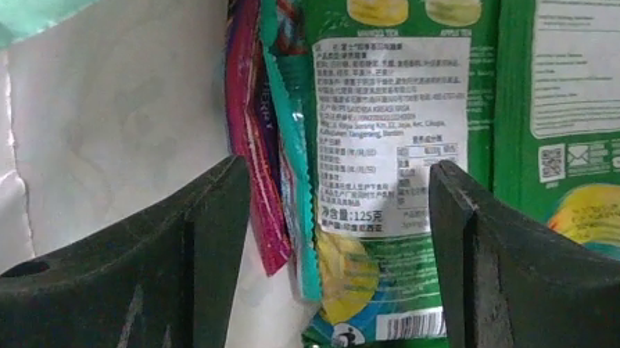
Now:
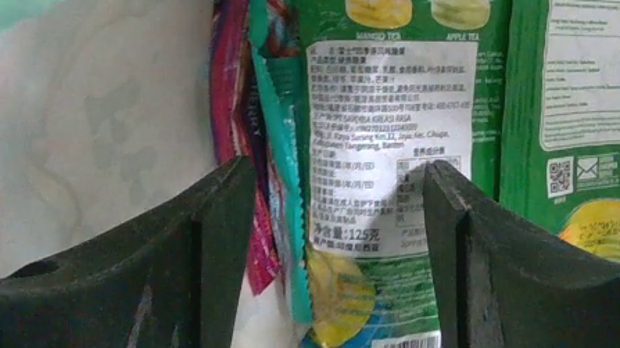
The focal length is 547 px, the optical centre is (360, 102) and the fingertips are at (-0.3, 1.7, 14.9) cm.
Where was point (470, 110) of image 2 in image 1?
[464, 101]
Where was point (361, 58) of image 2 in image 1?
[362, 54]
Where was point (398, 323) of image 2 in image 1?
[401, 299]
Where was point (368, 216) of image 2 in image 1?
[371, 199]
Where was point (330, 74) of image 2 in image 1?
[334, 68]
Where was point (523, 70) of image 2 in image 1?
[513, 63]
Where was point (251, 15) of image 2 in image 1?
[262, 17]
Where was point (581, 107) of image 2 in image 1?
[571, 97]
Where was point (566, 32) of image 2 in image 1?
[554, 27]
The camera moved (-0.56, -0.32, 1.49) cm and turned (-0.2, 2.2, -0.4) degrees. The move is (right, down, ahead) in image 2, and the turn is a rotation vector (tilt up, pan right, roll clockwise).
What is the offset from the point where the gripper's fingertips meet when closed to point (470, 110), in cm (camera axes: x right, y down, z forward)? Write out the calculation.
In image 1: (464, 101)
Lens distortion: small
Corrected for the turn = (464, 101) rotated by (0.2, -2.2, 0.4) degrees = (442, 100)
Shift in x = 442 - 470 = -28 px
Pixels from centre = 442 - 360 = 82 px
Depth = (focal length × move right - pixels from centre × move ahead) / shift = (547 × (-0.56) - 82 × 1.49) / (-28) = (-306.32 - 122.18) / (-28) = -428.5 / (-28) = 15.3 cm
Right of the camera = (x - centre x) × depth / focal length = (470 - 360) × 15.3 / 547 = 3.1 cm
Down from the camera = (y - centre y) × depth / focal length = (110 - 102) × 15.3 / 547 = 0.2 cm
From the fingertips = (right, down, depth) - fingertips = (3.1, 0.2, 15.3) - (-0.3, 1.7, 14.9) = (3.4, -1.5, 0.4) cm
Between the fingers? maybe
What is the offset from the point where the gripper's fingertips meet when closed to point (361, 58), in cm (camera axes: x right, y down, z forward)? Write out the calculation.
In image 1: (362, 54)
Lens distortion: small
Corrected for the turn = (362, 54) rotated by (0.2, -2.2, 0.4) degrees = (341, 52)
Shift in x = 341 - 361 = -20 px
Pixels from centre = 341 - 360 = -19 px
Depth = (focal length × move right - pixels from centre × move ahead) / shift = (547 × (-0.56) - (-19) × 1.49) / (-20) = (-306.32 - (-28.31)) / (-20) = -278.01 / (-20) = 13.9 cm
Right of the camera = (x - centre x) × depth / focal length = (361 - 360) × 13.9 / 547 = 0.0 cm
Down from the camera = (y - centre y) × depth / focal length = (58 - 102) × 13.9 / 547 = -1.1 cm
From the fingertips = (right, down, depth) - fingertips = (0.0, -1.1, 13.9) - (-0.3, 1.7, 14.9) = (0.3, -2.8, -1.0) cm
Between the fingers? no
